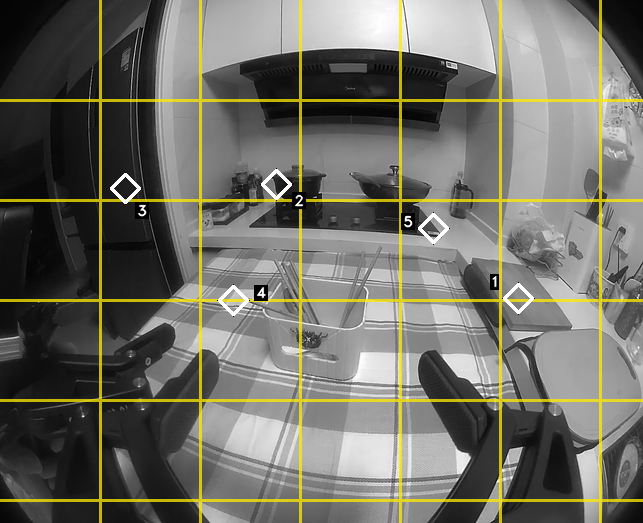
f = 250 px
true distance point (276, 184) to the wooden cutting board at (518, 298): 98 centimetres
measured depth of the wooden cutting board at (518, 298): 44 centimetres
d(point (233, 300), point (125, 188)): 78 centimetres
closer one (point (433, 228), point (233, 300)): Point (233, 300)
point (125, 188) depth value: 77 centimetres
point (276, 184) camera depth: 101 centimetres
